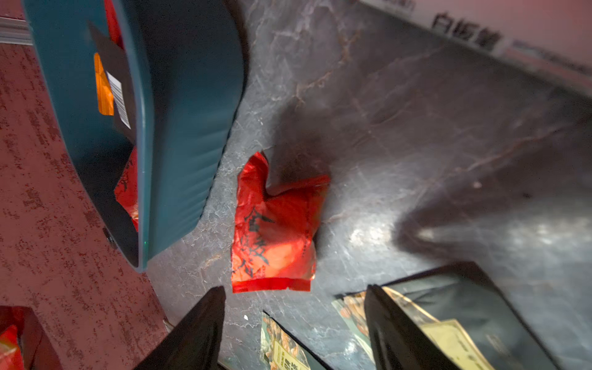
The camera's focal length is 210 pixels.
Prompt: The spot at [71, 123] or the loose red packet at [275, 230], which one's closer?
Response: The loose red packet at [275, 230], by the look of it.

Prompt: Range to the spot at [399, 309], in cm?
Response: Roughly 7.7 centimetres.

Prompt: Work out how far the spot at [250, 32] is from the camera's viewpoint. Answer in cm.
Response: It's 12.0 centimetres away.

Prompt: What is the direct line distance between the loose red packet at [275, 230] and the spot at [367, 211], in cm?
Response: Somewhere around 5.0 centimetres.

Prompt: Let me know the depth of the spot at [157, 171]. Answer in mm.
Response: Around 109 millimetres.

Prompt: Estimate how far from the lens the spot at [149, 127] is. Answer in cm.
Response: I'd say 8.6 centimetres.

